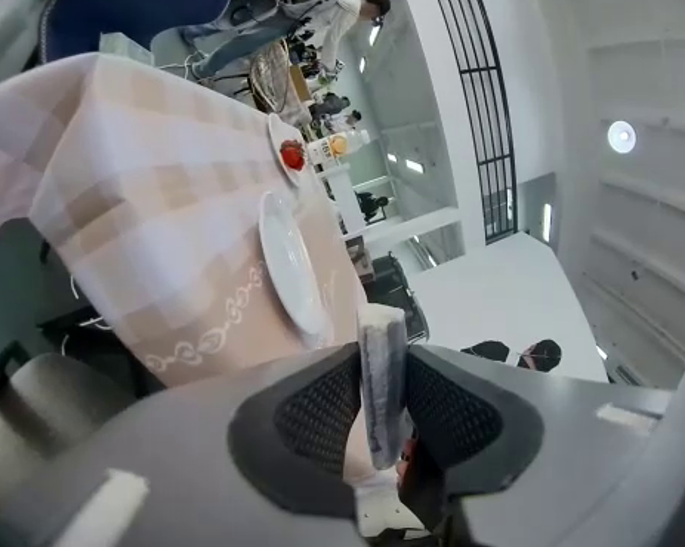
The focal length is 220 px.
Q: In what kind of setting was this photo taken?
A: The photo was taken indoors, in a large room with white walls and a high ceiling.
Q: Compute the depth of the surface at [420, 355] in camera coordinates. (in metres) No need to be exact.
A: 0.09 m.
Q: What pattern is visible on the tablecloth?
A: A checked pattern
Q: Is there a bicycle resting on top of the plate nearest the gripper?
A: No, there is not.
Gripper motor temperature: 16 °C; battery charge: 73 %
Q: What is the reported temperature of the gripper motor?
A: 16 °C
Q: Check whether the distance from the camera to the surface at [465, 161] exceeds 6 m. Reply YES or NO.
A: NO.
